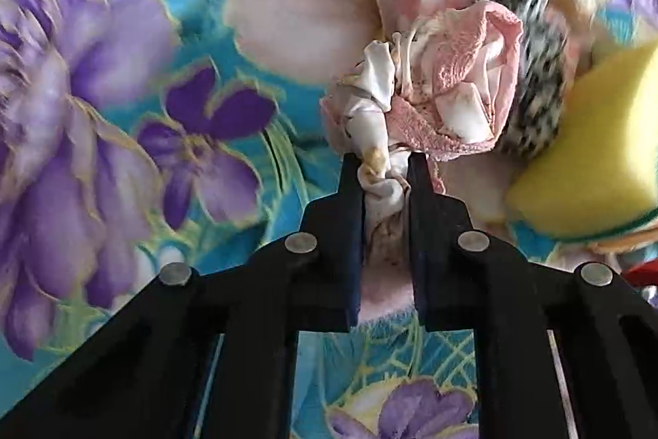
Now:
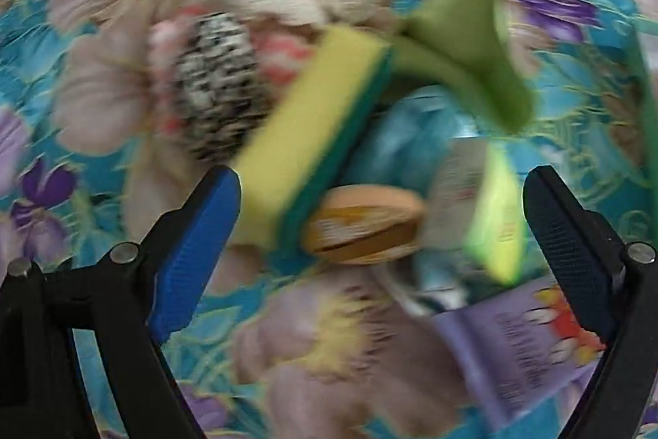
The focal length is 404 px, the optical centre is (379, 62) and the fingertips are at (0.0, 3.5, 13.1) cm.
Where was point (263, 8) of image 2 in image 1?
out of view
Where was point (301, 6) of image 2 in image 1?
out of view
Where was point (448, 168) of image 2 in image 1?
out of view
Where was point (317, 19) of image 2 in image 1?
[594, 9]
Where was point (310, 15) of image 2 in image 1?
[592, 4]
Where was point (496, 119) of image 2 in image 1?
out of view
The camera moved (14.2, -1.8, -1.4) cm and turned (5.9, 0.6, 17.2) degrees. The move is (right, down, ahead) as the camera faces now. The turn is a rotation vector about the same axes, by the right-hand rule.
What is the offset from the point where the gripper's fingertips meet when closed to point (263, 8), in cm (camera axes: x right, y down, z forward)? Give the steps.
Match in image 1: out of view, so can't triangulate
Estimated depth ≈ 20.7 cm
Right of the camera ≈ -6.2 cm
Down from the camera ≈ -2.9 cm
From the fingertips = (right, down, depth) − fingertips = (-6.2, -2.9, 20.7) − (0.0, 3.5, 13.1) = (-6.2, -6.4, 7.6) cm
Between the fingers? no
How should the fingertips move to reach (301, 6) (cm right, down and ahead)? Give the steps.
Match in image 1: out of view, so can't triangulate
Estimated depth ≈ 21.6 cm
Right of the camera = (x − centre x) × depth ÷ focal length = (301 − 379) × 21.6 ÷ 404 = -4.2 cm
Down from the camera = (y − centre y) × depth ÷ focal length = (6 − 62) × 21.6 ÷ 404 = -3.0 cm
From the fingertips = (right, down, depth) − fingertips = (-4.2, -3.0, 21.6) − (0.0, 3.5, 13.1) = (-4.2, -6.5, 8.5) cm
Between the fingers? no
